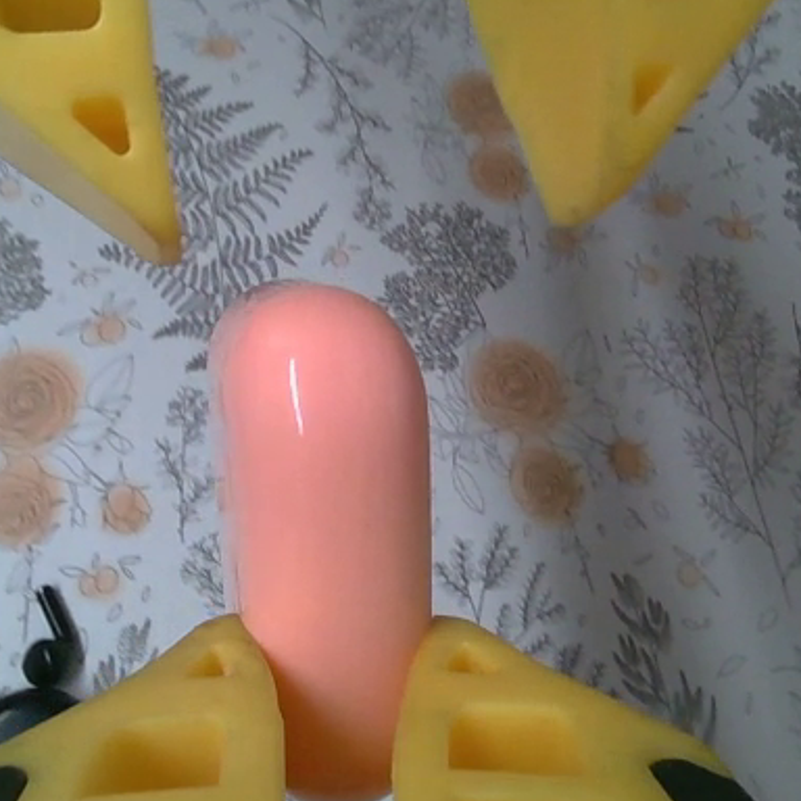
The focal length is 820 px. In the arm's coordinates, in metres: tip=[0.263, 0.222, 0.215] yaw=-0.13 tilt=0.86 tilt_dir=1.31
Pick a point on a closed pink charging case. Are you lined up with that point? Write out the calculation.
Closed pink charging case: at (322, 487)
Where the gripper would land, going straight down: (335, 670)
Offset right in the image ≈ -0.005 m
Offset up in the image ≈ 0.015 m
Image right, in the arm's axes = (cos(yaw), sin(yaw)) = (cos(-0.13), sin(-0.13)) = (0.992, -0.130)
Image up, in the arm's axes = (-sin(yaw), cos(yaw)) = (0.130, 0.992)
Move = offset right * image right + offset up * image up = -0.005 * (0.992, -0.130) + 0.015 * (0.130, 0.992) = (-0.003, 0.016) m
Goal = tip + move = (0.263, 0.222) + (-0.003, 0.016) = (0.260, 0.238) m
Distance to move = sqrt((-0.003)^2 + 0.016^2) = 0.016 m
Lined up (within 0.02 m)? 0.016 < 0.02, so yes
